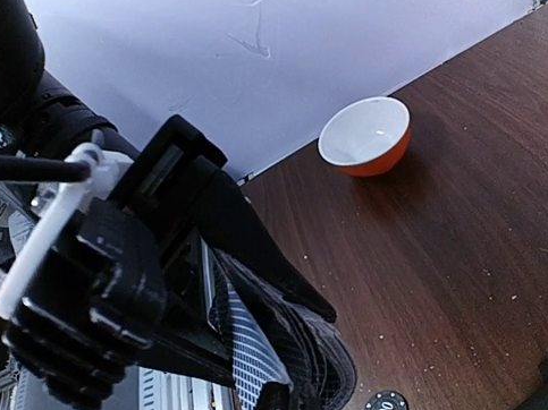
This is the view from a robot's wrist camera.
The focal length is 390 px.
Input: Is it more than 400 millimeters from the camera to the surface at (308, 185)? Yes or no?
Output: yes
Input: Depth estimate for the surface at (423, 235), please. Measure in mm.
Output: 376 millimeters
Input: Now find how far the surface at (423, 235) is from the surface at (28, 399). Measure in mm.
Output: 707 millimeters
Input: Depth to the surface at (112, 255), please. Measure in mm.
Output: 69 millimeters
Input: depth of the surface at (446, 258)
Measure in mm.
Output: 345 millimeters
